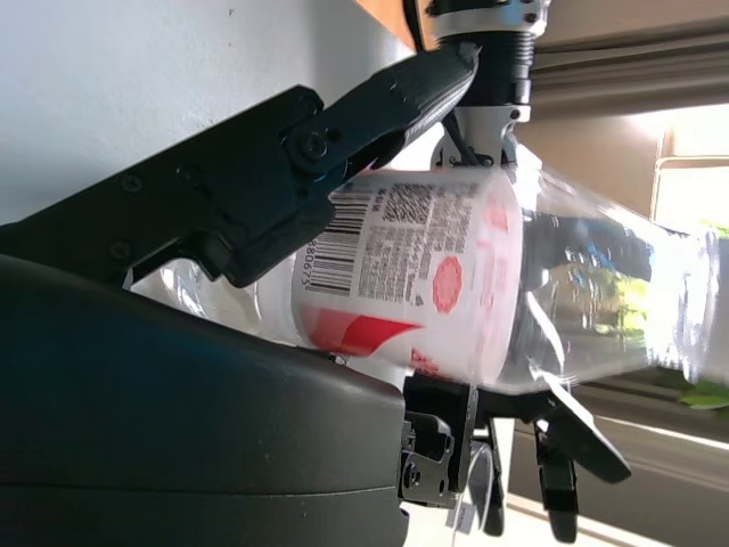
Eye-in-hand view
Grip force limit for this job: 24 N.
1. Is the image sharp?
Partly, with some blur
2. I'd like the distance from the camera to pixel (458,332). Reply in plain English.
3.8 in or so.
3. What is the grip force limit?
The grip force limit is 24 N.
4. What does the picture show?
A clear plastic bottle with a red and white label is at a black gripper, with robotic hardware and a bright window behind it.
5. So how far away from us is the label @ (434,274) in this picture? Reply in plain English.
It's roughly 3.8 in from the lens.
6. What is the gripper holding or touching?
It appears to be holding a clear plastic bottle.
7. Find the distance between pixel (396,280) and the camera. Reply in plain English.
Depth: 4.0 in.
